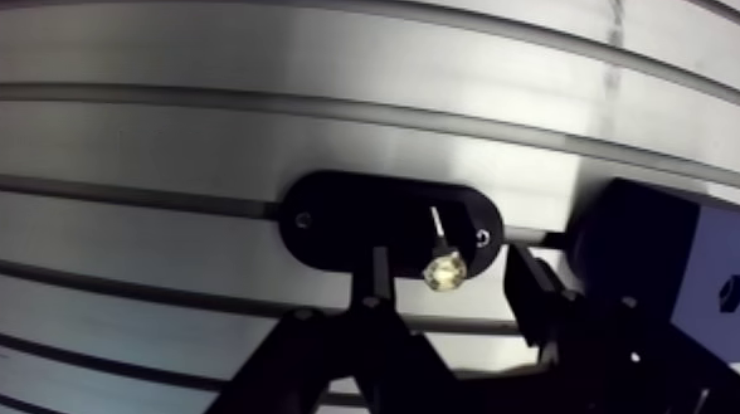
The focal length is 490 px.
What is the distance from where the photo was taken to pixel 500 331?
0.812 ft

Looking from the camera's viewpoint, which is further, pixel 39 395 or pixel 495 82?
pixel 39 395

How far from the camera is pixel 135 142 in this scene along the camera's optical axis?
210mm

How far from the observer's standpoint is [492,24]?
21.4cm

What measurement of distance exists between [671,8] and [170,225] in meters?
0.29

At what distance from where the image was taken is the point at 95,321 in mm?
228

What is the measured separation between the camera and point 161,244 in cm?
22.2

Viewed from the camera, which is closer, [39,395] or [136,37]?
[136,37]

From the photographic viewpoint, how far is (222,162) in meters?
0.21

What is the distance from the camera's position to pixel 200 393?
24.0 centimetres

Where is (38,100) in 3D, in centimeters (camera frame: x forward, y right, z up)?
(20.2, -17.1, 5.6)

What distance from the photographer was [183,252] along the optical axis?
0.22 meters

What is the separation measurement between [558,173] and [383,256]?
0.11 m

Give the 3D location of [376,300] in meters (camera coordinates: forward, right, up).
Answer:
(0.136, 0.002, -0.026)

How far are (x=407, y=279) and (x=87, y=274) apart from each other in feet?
0.55

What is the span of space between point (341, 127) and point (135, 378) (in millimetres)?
179

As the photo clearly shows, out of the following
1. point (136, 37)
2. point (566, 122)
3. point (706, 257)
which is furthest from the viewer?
point (566, 122)
